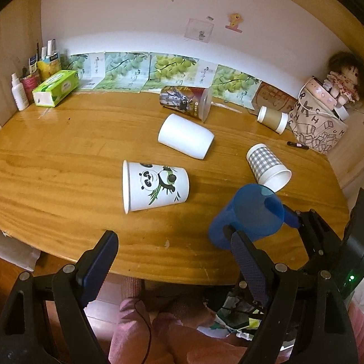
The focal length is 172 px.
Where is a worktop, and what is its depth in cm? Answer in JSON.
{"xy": [60, 167], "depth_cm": 26.6}
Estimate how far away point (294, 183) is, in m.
0.34
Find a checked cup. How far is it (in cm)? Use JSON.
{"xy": [268, 166], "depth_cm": 28.4}
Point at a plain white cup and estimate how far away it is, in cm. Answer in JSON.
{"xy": [187, 136], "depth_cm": 28.4}
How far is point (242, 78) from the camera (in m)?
0.43
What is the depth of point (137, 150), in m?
0.31
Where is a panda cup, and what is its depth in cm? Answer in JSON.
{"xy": [155, 189], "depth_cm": 21.1}
